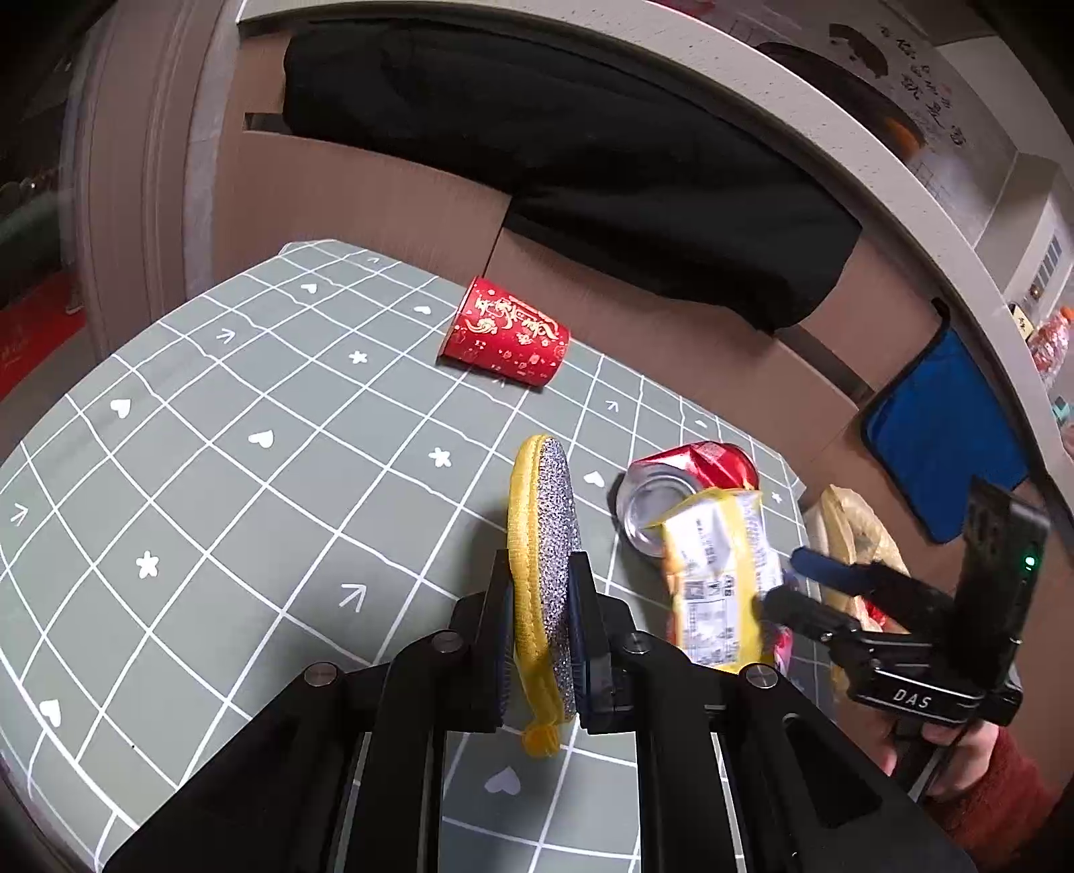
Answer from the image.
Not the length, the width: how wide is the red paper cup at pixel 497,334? 5.5 cm
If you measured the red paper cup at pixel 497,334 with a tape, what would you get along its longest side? 8.1 cm
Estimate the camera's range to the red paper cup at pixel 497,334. 27.2 cm
